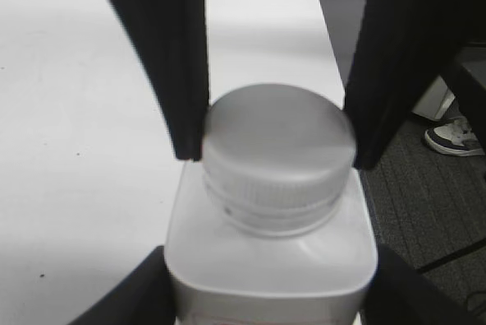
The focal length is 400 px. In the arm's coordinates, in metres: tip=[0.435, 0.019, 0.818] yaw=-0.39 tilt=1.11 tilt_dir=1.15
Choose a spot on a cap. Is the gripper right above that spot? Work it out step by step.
Cap: at (280, 150)
Where the gripper would land: (271, 277)
Gap right in the image ≈ -0.002 m
Gap up in the image ≈ 0.009 m
Image right, in the arm's axes = (cos(yaw), sin(yaw)) = (cos(-0.39), sin(-0.39)) = (0.925, -0.380)
Image up, in the arm's axes = (-sin(yaw), cos(yaw)) = (0.380, 0.925)
Move = gap right × image right + gap up × image up = -0.002 × (0.925, -0.380) + 0.009 × (0.380, 0.925) = (0.002, 0.009) m
Goal = tip + move = (0.435, 0.019) + (0.002, 0.009) = (0.437, 0.028) m
Length of the move = √(0.002² + 0.009²) = 0.009 m
Lined up (within 0.02 m)? 0.009 < 0.02, so yes
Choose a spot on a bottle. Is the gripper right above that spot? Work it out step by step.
Bottle: at (271, 253)
Where the gripper would land: (271, 277)
Gap right in the image ≈ -0.002 m
Gap up in the image ≈ -0.005 m, after correcting for the viewing angle (in raw pixels, the point is above the landing spot)
Image right, in the arm's axes = (cos(yaw), sin(yaw)) = (cos(-0.39), sin(-0.39)) = (0.925, -0.380)
Image up, in the arm's axes = (-sin(yaw), cos(yaw)) = (0.380, 0.925)
Move = gap right × image right + gap up × image up = -0.002 × (0.925, -0.380) + (-0.005) × (0.380, 0.925) = (-0.004, -0.004) m
Goal = tip + move = (0.435, 0.019) + (-0.004, -0.004) = (0.431, 0.015) m
Length of the move = √((-0.004)² + (-0.004)²) = 0.006 m
Lined up (within 0.02 m)? 0.006 < 0.02, so yes
